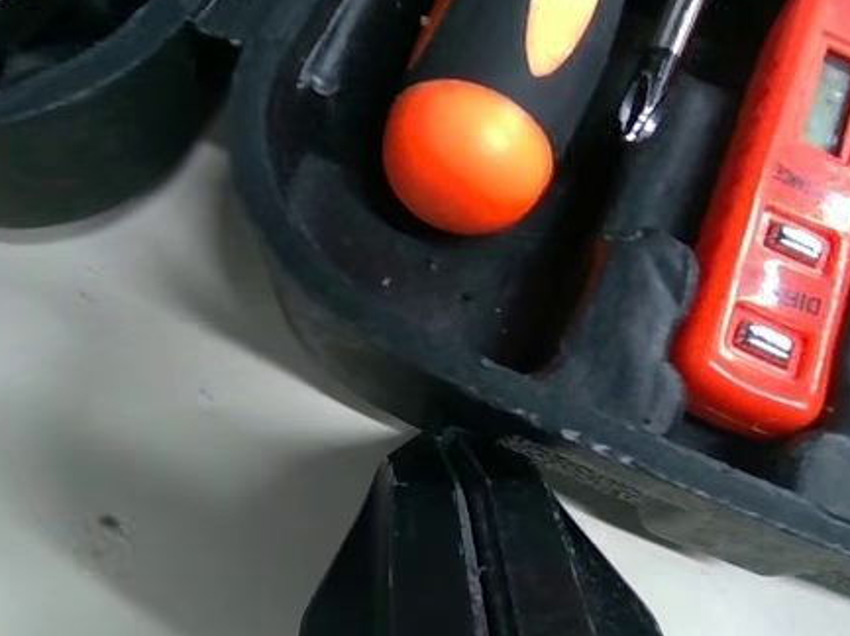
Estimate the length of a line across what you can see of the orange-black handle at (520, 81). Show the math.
Actual size: about 2.2 cm
Endpoints: (419, 41), (585, 108)
Apparent size = sqrt((585 - 419)^2 + (108 - 41)^2) = 179 px
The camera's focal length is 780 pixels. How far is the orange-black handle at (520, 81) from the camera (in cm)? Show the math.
Distance = focal length * actual size / apparent size = 780 * 2.2 / 179 = 9.6 cm
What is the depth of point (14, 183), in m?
0.095
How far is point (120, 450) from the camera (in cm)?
9.7
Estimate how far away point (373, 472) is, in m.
0.098
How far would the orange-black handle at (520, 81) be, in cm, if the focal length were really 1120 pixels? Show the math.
Distance = focal length * actual size / apparent size = 1120 * 2.2 / 179 = 13.8 cm
